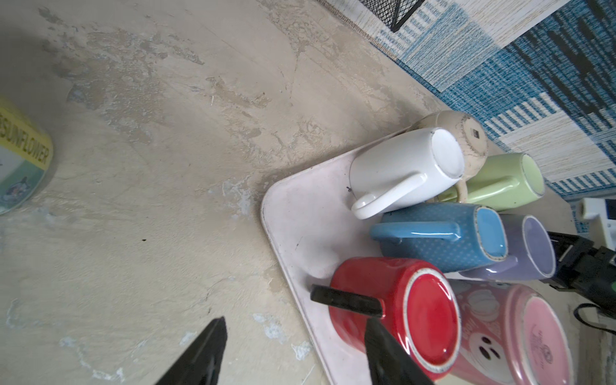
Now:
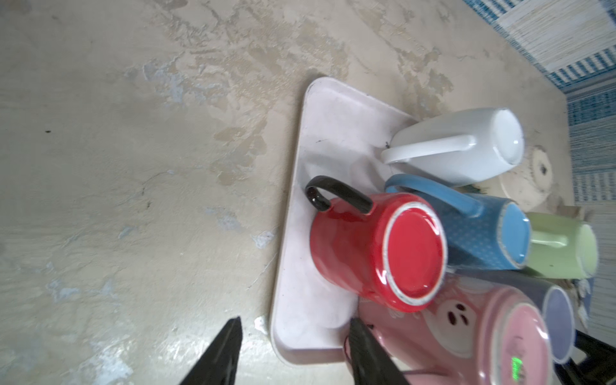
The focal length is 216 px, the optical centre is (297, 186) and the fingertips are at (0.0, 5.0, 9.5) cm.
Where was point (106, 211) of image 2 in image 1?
[175, 316]
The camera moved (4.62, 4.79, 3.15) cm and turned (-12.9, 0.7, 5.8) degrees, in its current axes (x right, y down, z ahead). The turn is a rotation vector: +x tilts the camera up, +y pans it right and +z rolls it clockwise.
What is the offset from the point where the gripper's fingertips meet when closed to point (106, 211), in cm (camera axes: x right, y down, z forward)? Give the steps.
In image 1: (175, 316)
Lens distortion: small
Without the rotation = (175, 316) rotated by (12.9, -0.7, -5.8) degrees = (195, 268)
Parallax in x = 195 - 106 = 89 px
Pixels from centre = 195 - 297 = -102 px
Depth = (focal length * move right - pixels from centre * move ahead) / parallax = (216 * 4.62 - (-102) * 3.15) / 89 = (997.92 - (-321.3)) / 89 = 1319.22 / 89 = 14.8 cm
Right of the camera = (x - centre x) * depth / focal length = (106 - 297) * 14.8 / 216 = -13.1 cm
Down from the camera = (y - centre y) * depth / focal length = (211 - 186) * 14.8 / 216 = 1.7 cm
Offset = (right, down, depth) - fingertips = (-13.1, 1.7, 14.8) - (0.0, 5.0, 9.5) = (-13.1, -3.3, 5.3) cm
Between the fingers? no
